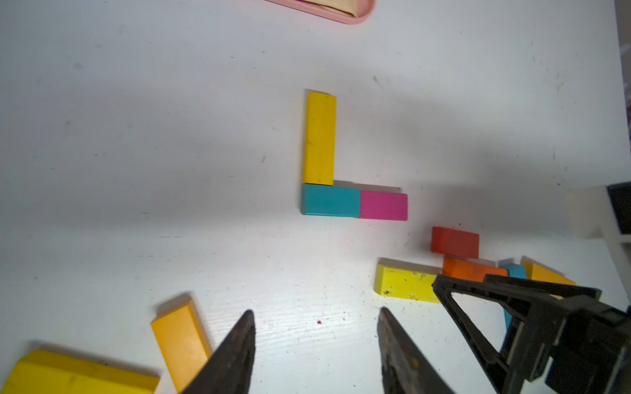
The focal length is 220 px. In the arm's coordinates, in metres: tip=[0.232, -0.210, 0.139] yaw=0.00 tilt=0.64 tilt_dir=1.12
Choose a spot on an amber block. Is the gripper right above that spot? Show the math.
Amber block: at (181, 338)
Spot straight below the gripper: (274, 261)
Gap right in the image ≈ -0.076 m
Gap up in the image ≈ -0.051 m
Image right, in the arm's axes = (cos(yaw), sin(yaw)) = (cos(0.00), sin(0.00)) = (1.000, 0.000)
Image up, in the arm's axes = (-sin(yaw), cos(yaw)) = (0.000, 1.000)
Move = gap right × image right + gap up × image up = -0.076 × (1.000, 0.000) + (-0.051) × (0.000, 1.000) = (-0.076, -0.051) m
Target = tip + move = (0.232, -0.210) + (-0.076, -0.051) = (0.156, -0.261) m
Distance to move = √((-0.076)² + (-0.051)²) = 0.092 m
Lined up (within 0.02 m)? 0.092 ≥ 0.02, so no
